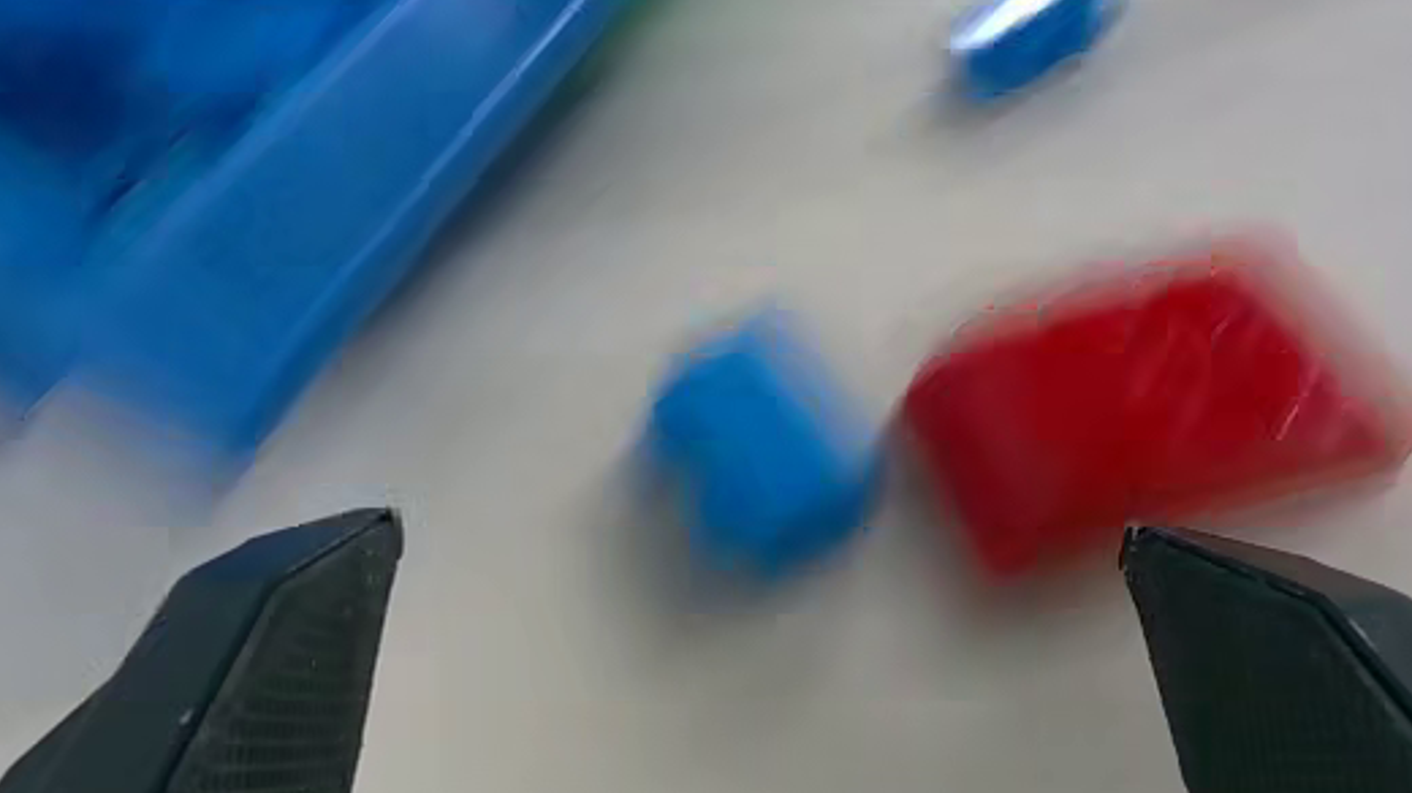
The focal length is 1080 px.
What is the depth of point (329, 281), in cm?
15.7
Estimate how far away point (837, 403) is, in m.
0.163
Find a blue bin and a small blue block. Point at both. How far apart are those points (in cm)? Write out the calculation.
Blue bin: at (226, 243), depth ≈ 14.8 cm
Small blue block: at (761, 454), depth ≈ 14.7 cm
Offset across the image ≈ 8.0 cm
Depth offset = 14.8 − 14.7 = 0.1 cm
Total distance = √(offset across the image² + depth offset²) = √(8.0² + 0.1²) = 8.0 cm
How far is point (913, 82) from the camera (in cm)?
20.6
